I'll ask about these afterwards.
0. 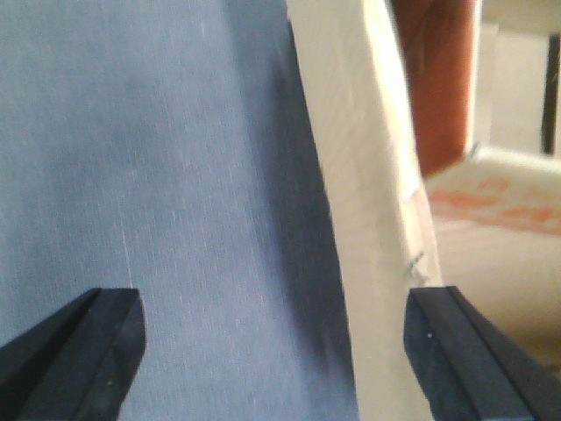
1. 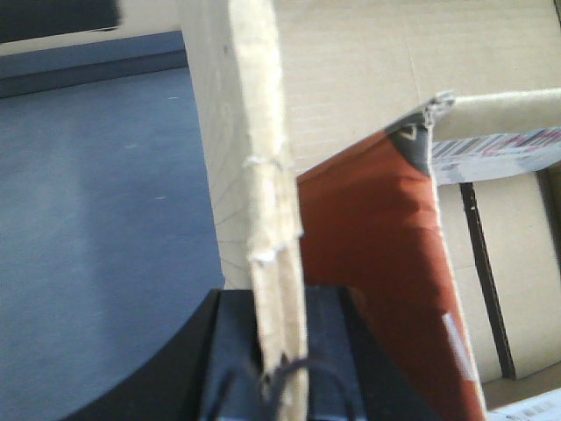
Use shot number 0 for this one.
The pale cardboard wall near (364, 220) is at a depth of 19 cm.
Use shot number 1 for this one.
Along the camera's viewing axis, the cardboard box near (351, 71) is 30 cm out.
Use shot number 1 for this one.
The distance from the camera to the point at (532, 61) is 32 cm.
